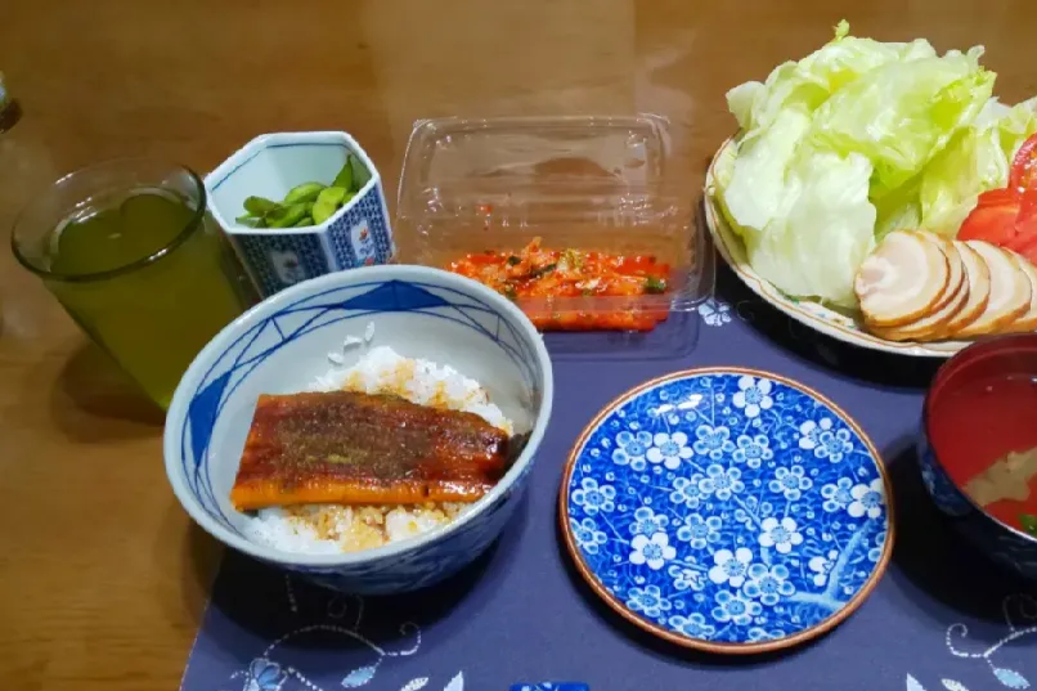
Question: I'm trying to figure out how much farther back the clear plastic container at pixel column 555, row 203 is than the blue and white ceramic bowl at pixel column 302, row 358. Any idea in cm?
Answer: approximately 11.3 cm

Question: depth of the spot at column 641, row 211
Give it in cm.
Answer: approximately 64.3 cm

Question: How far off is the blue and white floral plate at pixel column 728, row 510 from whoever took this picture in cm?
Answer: approximately 52.5 cm

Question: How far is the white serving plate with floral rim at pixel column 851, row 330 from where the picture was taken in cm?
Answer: approximately 56.4 cm

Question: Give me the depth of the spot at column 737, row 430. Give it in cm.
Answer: approximately 55.0 cm

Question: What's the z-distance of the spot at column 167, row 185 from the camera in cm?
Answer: approximately 56.2 cm

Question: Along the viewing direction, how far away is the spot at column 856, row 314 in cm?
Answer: approximately 58.2 cm

